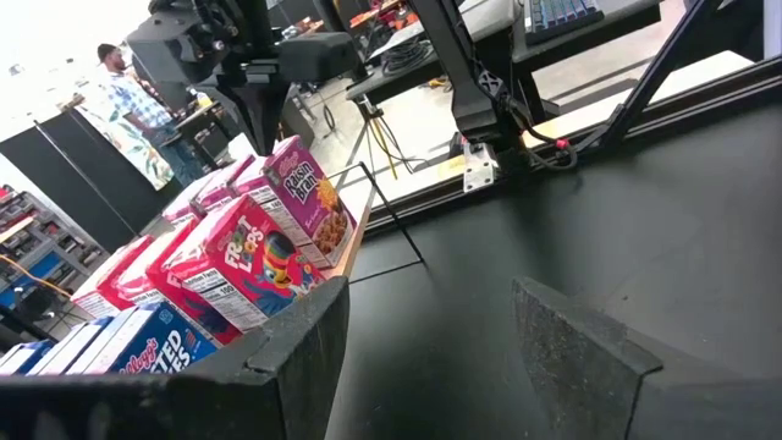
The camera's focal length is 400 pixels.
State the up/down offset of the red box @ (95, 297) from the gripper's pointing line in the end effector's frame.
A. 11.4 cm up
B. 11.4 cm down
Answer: B
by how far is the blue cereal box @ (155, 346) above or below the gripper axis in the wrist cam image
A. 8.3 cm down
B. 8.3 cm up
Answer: A
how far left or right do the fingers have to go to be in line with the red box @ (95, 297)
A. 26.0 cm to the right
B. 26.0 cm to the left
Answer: B
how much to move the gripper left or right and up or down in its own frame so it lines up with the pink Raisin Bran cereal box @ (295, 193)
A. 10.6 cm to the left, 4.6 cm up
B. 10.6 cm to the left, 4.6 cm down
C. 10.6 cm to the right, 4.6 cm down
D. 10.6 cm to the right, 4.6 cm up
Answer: B
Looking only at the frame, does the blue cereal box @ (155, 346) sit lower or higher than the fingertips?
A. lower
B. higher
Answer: A
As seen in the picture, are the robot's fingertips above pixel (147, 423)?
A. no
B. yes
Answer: B
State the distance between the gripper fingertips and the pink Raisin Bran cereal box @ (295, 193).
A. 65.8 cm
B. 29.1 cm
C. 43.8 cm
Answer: B
